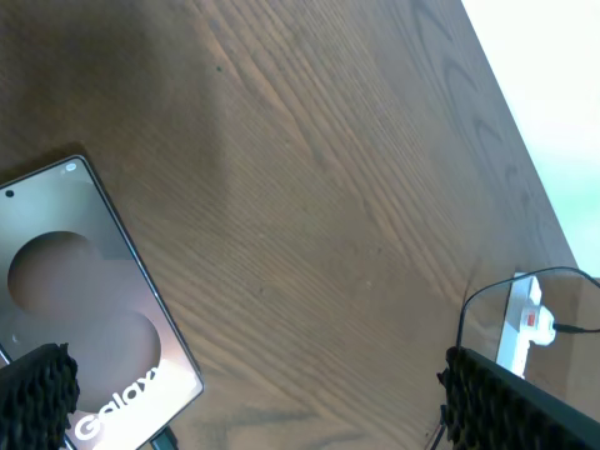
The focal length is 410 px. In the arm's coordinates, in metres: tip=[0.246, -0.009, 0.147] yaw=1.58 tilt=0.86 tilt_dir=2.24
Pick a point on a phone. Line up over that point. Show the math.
Phone: pixel (28, 245)
Going straight down, the gripper lands at: (64, 295)
Error right in the picture ≈ -0.019 m
Error up in the picture ≈ 0.026 m
Picture right, in the arm's axes = (cos(yaw), sin(yaw)) = (cos(1.58), sin(1.58)) = (-0.009, 1.000)
Picture up, in the arm's axes = (-sin(yaw), cos(yaw)) = (-1.000, -0.009)
Move = error right · picture right + error up · picture up = -0.019 · (-0.009, 1.000) + 0.026 · (-1.000, -0.009) = (-0.026, -0.019) m
Target = tip + move = (0.246, -0.009) + (-0.026, -0.019) = (0.220, -0.028) m
Length of the move = √((-0.026)² + (-0.019)²) = 0.032 m
Lined up already (within 0.02 m)? 0.032 ≥ 0.02, so no
